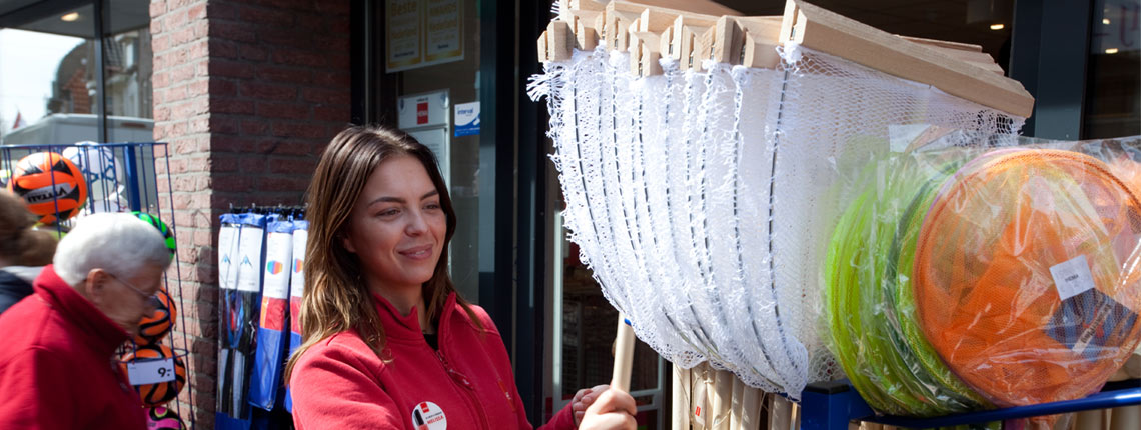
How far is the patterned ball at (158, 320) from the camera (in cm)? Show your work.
Opposite edges: (168, 292), (136, 345)
Real size ~ 24.3 cm
Size in the image = sqrt((168 - 136)**2 + (345 - 292)**2) = 62 px
Focal length ~ 860 px
Depth = focal length * real size / size in the image = 860 * 24.3 / 62 = 337.1 cm
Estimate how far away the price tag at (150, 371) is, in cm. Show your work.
Opposite edges: (127, 374), (175, 370)
Real size ~ 19.0 cm
Size in the image = sqrt((175 - 127)**2 + (374 - 370)**2) = 48 px
Depth = focal length * real size / size in the image = 860 * 19.0 / 48 = 340.4 cm
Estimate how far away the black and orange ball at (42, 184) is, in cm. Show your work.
Opposite edges: (23, 156), (76, 215)
Real size ~ 31.0 cm
Size in the image = sqrt((76 - 23)**2 + (215 - 156)**2) = 79 px
Depth = focal length * real size / size in the image = 860 * 31.0 / 79 = 337.5 cm
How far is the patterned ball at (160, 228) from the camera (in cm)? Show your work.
Opposite edges: (135, 210), (175, 254)
Real size ~ 24.3 cm
Size in the image = sqrt((175 - 135)**2 + (254 - 210)**2) = 59 px
Depth = focal length * real size / size in the image = 860 * 24.3 / 59 = 354.2 cm
